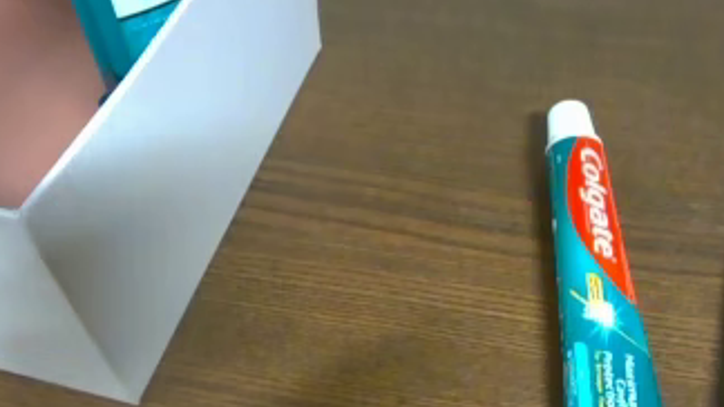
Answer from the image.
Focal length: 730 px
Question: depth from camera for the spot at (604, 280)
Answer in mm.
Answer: Somewhere near 231 millimeters.

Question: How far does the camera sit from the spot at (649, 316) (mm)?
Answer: 242 millimeters.

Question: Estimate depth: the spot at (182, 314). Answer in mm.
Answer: 247 millimeters or so.

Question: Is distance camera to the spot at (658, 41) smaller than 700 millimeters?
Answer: Yes.

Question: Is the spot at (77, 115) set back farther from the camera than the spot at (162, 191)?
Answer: Yes.

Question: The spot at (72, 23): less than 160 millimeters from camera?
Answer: No.

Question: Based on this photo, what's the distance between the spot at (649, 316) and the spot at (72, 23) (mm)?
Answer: Straight line: 295 millimeters.

